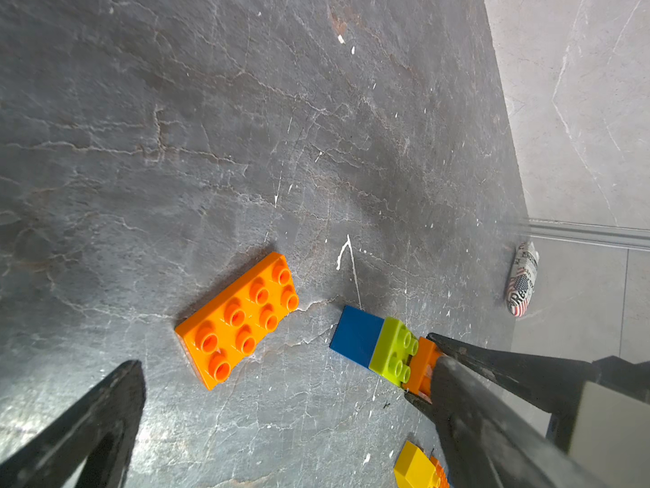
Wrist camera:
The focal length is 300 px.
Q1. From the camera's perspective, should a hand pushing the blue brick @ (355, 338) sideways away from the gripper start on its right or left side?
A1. left

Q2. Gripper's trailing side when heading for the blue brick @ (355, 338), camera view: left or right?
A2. left

